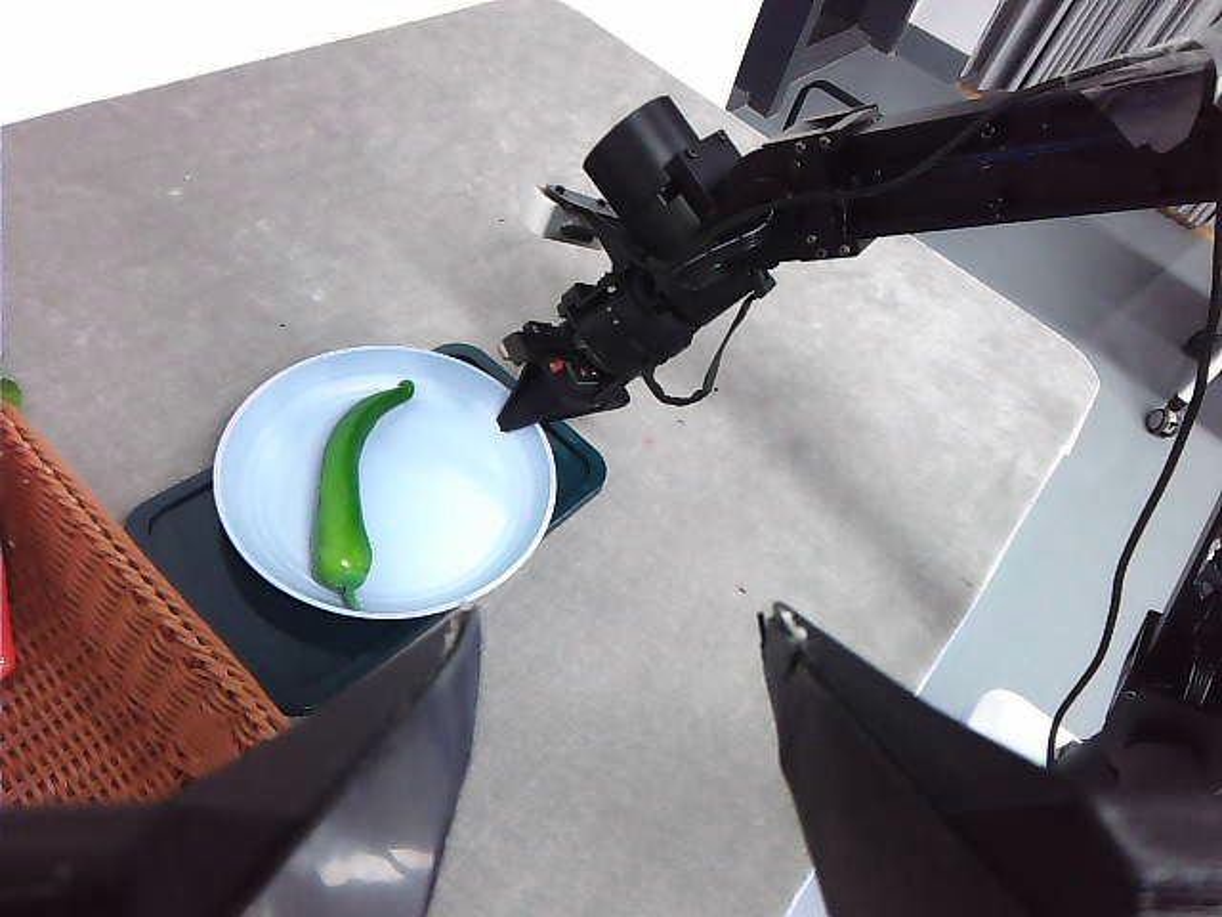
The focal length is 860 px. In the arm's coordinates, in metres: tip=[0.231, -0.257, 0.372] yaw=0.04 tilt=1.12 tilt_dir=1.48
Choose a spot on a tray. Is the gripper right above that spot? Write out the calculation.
Tray: at (289, 640)
Going straight down, the gripper lands: below the image
Error right in the image ≈ -0.107 m
Error up in the image ≈ 0.192 m
Image right, in the arm's axes = (cos(yaw), sin(yaw)) = (cos(0.04), sin(0.04)) = (0.999, 0.040)
Image up, in the arm's axes = (-sin(yaw), cos(yaw)) = (-0.040, 0.999)
Move = error right × image right + error up × image up = -0.107 × (0.999, 0.040) + 0.192 × (-0.040, 0.999) = (-0.115, 0.188) m
Goal = tip + move = (0.231, -0.257) + (-0.115, 0.188) = (0.116, -0.069) m
Distance to move = √((-0.115)² + 0.188²) = 0.220 m
Lined up (within 0.02 m)? 0.220 ≥ 0.02, so no
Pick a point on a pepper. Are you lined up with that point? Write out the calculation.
Pepper: at (348, 501)
Going straight down, the gripper lands: below the image
Error right in the image ≈ -0.093 m
Error up in the image ≈ 0.278 m
Image right, in the arm's axes = (cos(yaw), sin(yaw)) = (cos(0.04), sin(0.04)) = (0.999, 0.040)
Image up, in the arm's axes = (-sin(yaw), cos(yaw)) = (-0.040, 0.999)
Move = error right × image right + error up × image up = -0.093 × (0.999, 0.040) + 0.278 × (-0.040, 0.999) = (-0.104, 0.274) m
Goal = tip + move = (0.231, -0.257) + (-0.104, 0.274) = (0.127, 0.017) m
Distance to move = √((-0.104)² + 0.274²) = 0.293 m
Lined up (within 0.02 m)? 0.293 ≥ 0.02, so no
